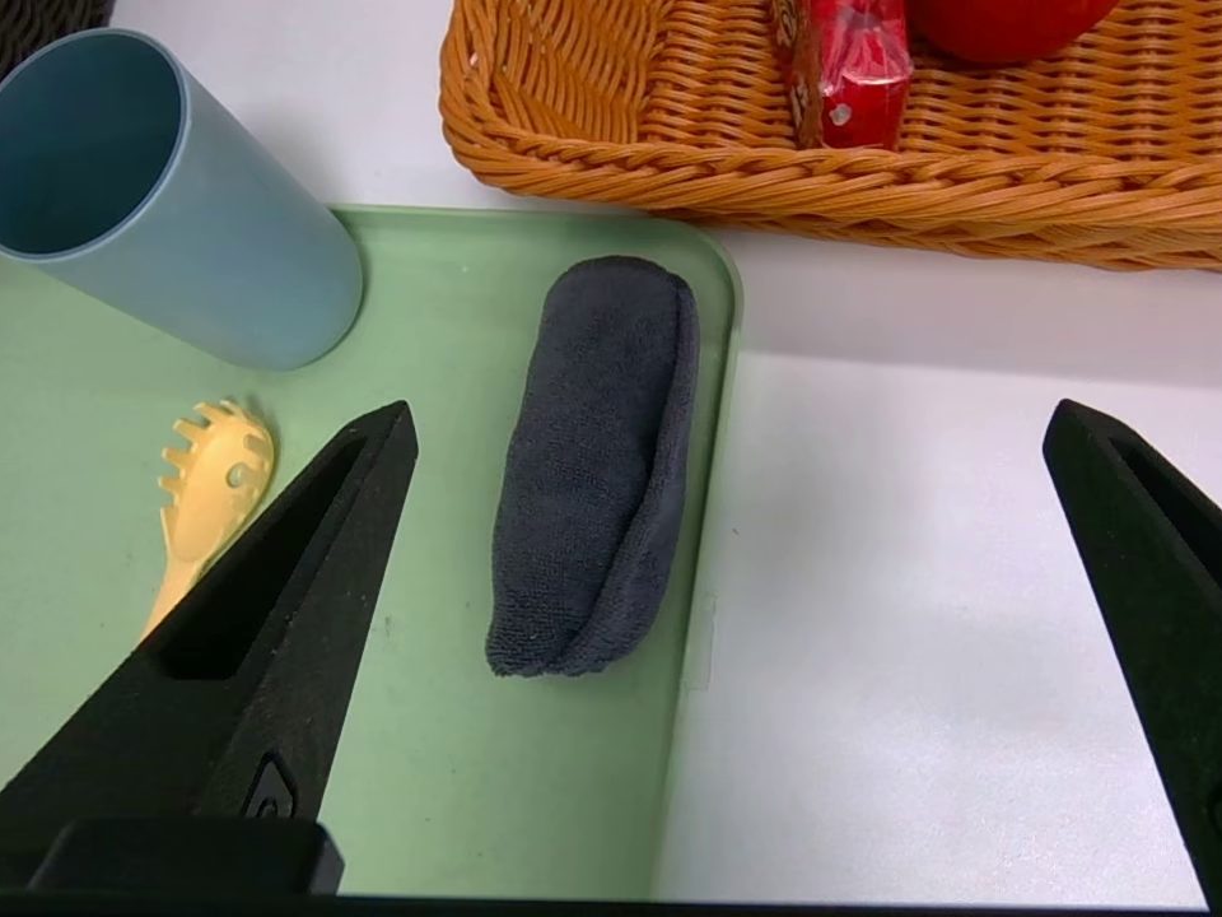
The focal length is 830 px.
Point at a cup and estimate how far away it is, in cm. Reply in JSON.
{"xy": [152, 217], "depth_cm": 21.4}
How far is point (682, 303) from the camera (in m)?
0.26
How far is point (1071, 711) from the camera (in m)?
0.25
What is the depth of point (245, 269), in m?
0.25
